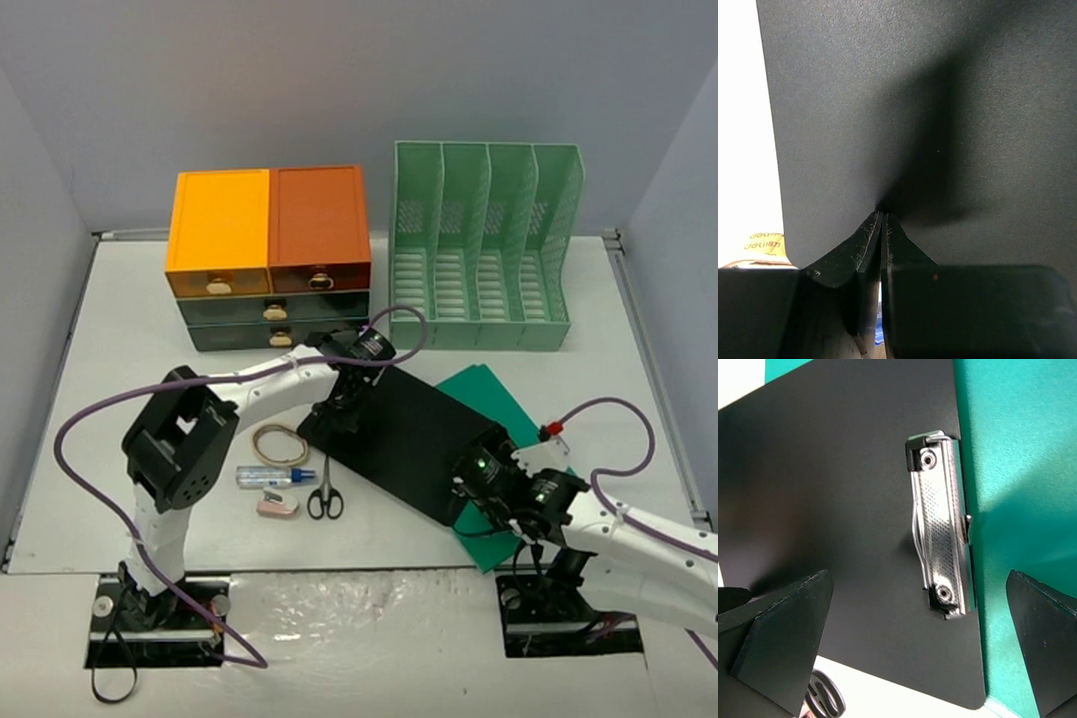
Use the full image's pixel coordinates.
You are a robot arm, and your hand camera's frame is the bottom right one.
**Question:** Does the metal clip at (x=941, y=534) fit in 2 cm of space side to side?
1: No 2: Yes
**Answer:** 1

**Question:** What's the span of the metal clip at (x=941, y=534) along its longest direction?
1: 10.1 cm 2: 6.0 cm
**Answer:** 1

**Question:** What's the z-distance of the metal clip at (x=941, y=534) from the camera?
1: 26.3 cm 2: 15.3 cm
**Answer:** 2

